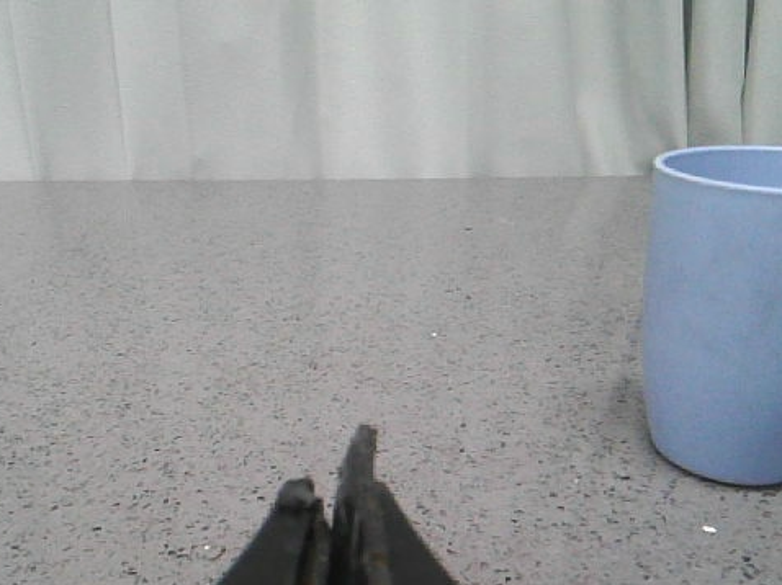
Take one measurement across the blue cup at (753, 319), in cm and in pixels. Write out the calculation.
Physical span ≈ 12.1 cm
Endpoints: (753, 146), (753, 486)
Apparent span = 486 - 146 = 340 px
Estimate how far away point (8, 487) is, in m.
0.287
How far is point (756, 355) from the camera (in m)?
0.252
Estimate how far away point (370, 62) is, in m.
0.730
